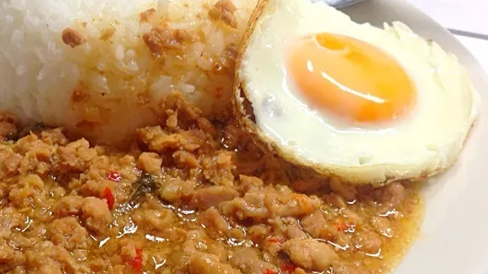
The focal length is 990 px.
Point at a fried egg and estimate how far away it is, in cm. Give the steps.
Pixel: (349, 90)
Opposite edges: (243, 38), (462, 145)
Apparent size = sqrt((462 - 243)**2 + (145 - 38)**2) = 244 px
Actual size ~ 8.6 cm
Depth = focal length * actual size / apparent size = 990 * 8.6 / 244 = 34.9 cm
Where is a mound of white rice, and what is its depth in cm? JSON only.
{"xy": [115, 15], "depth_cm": 37.0}
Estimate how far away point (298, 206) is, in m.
0.329
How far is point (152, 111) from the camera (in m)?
0.375
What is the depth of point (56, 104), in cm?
37.9
